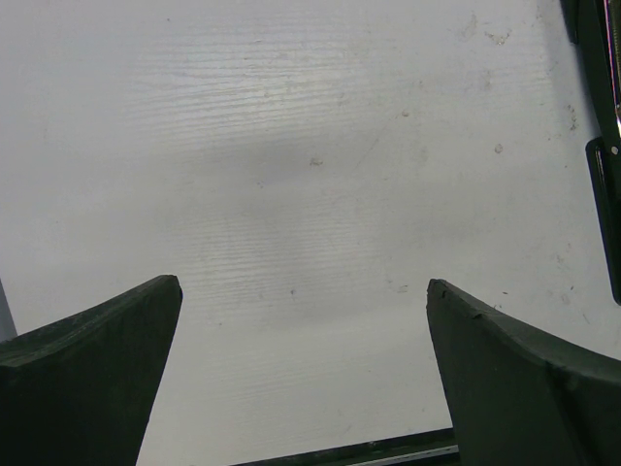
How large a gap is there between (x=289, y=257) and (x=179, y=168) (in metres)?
0.100

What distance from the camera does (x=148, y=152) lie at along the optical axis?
28.4cm

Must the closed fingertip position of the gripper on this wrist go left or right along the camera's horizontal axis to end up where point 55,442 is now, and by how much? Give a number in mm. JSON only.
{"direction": "left", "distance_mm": 46}

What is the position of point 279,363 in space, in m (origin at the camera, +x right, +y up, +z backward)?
(-0.024, -0.104, -0.333)

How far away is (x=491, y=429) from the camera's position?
93 mm

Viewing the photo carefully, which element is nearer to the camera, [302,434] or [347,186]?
[347,186]

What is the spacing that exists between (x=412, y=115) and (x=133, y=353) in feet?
0.818

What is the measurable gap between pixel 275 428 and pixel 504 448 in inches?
11.57

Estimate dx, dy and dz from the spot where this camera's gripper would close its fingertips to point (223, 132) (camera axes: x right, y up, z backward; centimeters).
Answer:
(-5.6, 8.7, -13.7)

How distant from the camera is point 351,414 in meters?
0.351

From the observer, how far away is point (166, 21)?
0.875 feet

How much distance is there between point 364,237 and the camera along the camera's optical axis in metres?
0.315

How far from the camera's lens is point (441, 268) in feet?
1.077

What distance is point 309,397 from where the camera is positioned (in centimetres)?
34.3

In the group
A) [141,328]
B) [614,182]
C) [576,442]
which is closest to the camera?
[576,442]

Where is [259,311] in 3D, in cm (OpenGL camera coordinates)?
(-3.9, -6.0, -32.0)

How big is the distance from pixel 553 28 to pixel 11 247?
409mm

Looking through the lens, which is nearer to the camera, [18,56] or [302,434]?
[18,56]

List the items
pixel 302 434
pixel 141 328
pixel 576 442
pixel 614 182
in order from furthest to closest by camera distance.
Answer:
1. pixel 302 434
2. pixel 614 182
3. pixel 141 328
4. pixel 576 442

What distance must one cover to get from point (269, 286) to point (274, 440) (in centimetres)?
13.7

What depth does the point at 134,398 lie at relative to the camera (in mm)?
112

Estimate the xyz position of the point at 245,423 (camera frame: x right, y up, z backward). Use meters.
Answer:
(-0.053, -0.157, -0.342)

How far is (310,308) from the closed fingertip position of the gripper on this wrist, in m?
0.179

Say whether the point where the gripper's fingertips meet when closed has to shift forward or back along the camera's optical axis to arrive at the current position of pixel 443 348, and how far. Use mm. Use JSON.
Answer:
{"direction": "back", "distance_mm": 22}

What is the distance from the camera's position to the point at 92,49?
0.873ft

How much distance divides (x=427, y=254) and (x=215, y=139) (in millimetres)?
179

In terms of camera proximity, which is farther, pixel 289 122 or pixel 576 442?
pixel 289 122
